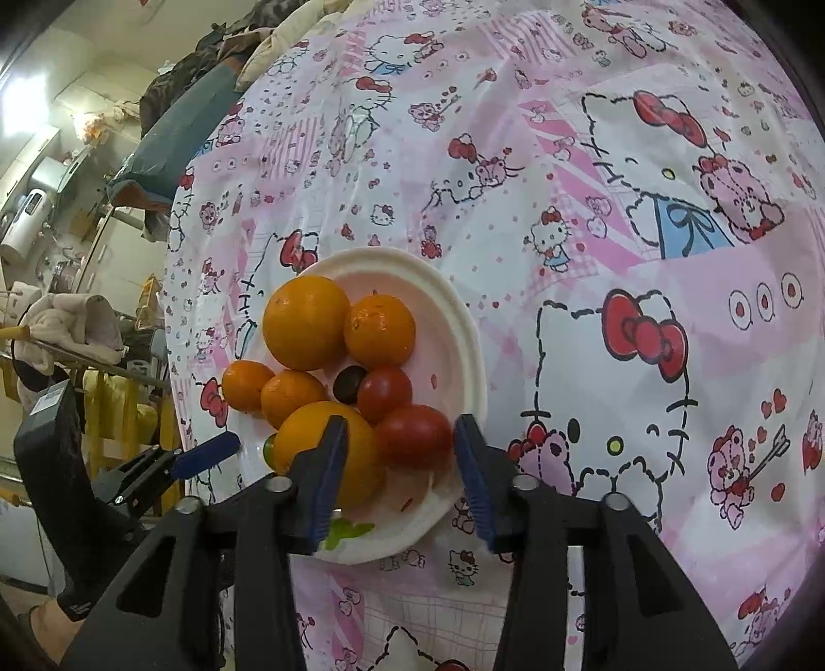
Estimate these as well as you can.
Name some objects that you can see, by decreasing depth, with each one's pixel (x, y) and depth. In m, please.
- orange fruit: [243, 381]; 0.197 m
- small dark fruit: [346, 385]; 0.193 m
- orange fruit: [289, 390]; 0.185 m
- orange fruit: [302, 322]; 0.181 m
- orange fruit: [379, 330]; 0.171 m
- white plate: [445, 369]; 0.170 m
- red tomato: [382, 391]; 0.166 m
- orange fruit: [363, 473]; 0.150 m

